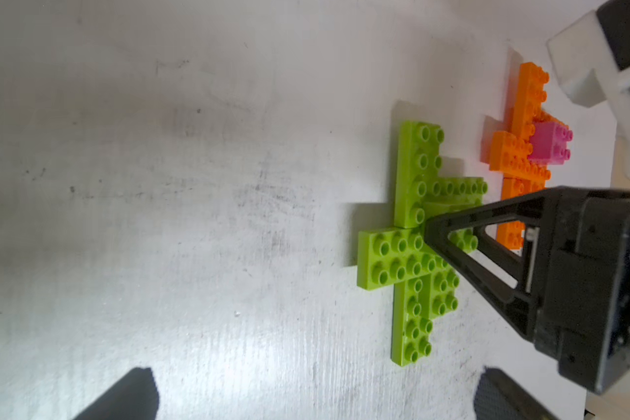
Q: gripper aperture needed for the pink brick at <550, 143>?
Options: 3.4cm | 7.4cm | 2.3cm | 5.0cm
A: 3.4cm
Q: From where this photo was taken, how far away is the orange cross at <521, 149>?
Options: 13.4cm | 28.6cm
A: 28.6cm
